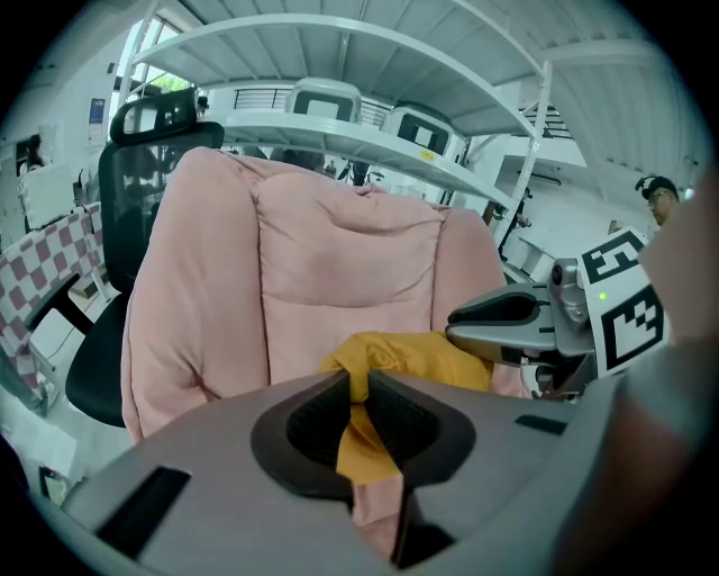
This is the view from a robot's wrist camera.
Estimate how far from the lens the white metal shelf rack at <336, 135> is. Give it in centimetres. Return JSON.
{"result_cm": 43.8}
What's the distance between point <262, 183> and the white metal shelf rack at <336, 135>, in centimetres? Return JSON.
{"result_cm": 41.4}
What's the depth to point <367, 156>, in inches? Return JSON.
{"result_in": 33.4}
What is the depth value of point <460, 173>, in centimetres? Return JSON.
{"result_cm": 53.3}
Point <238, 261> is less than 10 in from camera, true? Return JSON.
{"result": true}
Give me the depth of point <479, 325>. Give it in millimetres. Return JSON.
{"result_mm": 138}
